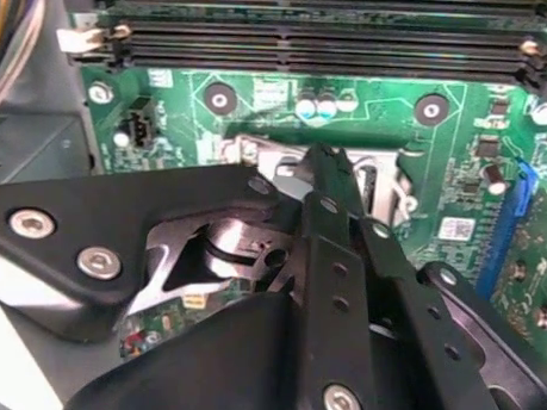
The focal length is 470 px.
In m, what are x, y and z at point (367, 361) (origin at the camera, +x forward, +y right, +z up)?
(0.072, 0.015, -0.024)

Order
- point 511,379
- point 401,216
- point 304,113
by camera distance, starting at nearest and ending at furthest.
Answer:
point 511,379 < point 304,113 < point 401,216

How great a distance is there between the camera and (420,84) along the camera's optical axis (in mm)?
161

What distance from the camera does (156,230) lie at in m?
0.09

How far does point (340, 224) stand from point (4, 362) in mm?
71

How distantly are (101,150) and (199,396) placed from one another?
146 mm

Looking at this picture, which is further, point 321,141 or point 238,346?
point 321,141

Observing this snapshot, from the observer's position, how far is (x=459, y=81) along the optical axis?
158 millimetres

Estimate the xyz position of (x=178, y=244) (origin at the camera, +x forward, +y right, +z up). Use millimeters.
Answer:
(100, -20, -8)

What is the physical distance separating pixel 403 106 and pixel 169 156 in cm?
9.1

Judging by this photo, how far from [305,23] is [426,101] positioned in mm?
50

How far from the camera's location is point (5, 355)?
0.07m

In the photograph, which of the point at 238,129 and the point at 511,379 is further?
the point at 238,129

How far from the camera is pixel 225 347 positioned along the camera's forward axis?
0.241ft

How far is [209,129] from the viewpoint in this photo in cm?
17.9

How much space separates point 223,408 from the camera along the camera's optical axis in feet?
0.21

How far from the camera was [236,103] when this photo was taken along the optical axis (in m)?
0.17

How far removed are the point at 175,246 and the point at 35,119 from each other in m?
0.12

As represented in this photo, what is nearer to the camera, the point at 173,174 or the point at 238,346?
the point at 238,346

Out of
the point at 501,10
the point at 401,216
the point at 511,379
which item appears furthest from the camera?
the point at 401,216

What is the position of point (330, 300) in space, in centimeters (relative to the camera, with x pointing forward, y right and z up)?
(8.2, 1.0, -1.7)

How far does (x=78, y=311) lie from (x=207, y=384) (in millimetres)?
21

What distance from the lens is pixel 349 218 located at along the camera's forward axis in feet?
0.41
